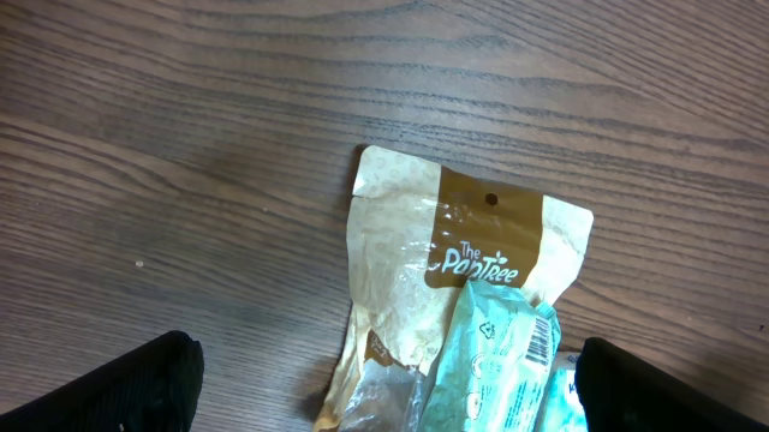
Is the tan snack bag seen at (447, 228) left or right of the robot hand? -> right
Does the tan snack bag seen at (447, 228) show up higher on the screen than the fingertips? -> yes
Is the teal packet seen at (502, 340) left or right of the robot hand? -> right
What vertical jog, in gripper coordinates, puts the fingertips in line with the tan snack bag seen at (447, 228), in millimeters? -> 21 down
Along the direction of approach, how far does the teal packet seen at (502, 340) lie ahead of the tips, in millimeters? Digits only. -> 82
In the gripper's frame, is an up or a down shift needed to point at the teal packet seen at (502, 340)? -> down
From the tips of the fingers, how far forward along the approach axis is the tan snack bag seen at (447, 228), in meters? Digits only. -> 0.107
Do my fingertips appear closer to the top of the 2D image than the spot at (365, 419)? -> yes
